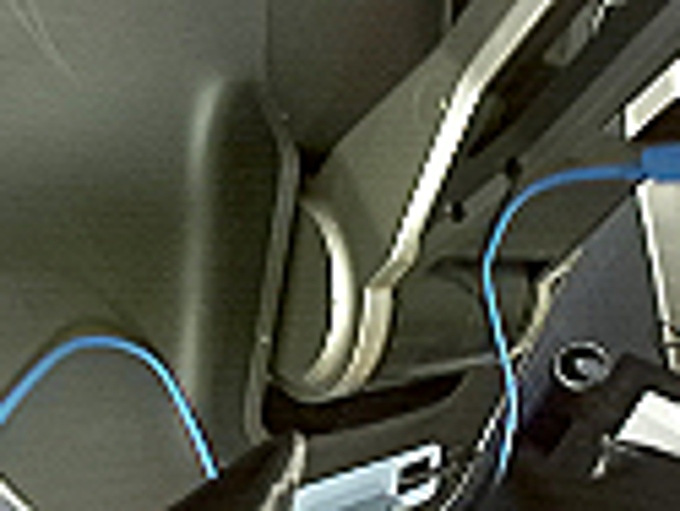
**what is distance of point (100, 78) to the camera
Answer in cm.**
23.6 cm from the camera.

**Depth reading at point (160, 388), in cm?**
Its depth is about 27.0 cm.

**How much more distant than point (416, 203) is point (225, 285), in cm?**
4.9 cm.

**Looking at this photo, what's the depth of point (524, 149), in cm?**
I'd estimate 22.5 cm.

**From this vantage point, how far off is point (13, 95), in cm?**
21.8 cm from the camera.

**Estimate the distance that separates point (225, 285) and point (416, 203). Answer in cm.**
That's roughly 11.7 cm.

**Could you estimate how far point (508, 192) is from the camera, in cm?**
Looks like 23.8 cm.

**Distance of point (524, 149) relative to point (13, 95), in cm?**
It comes to 22.8 cm.

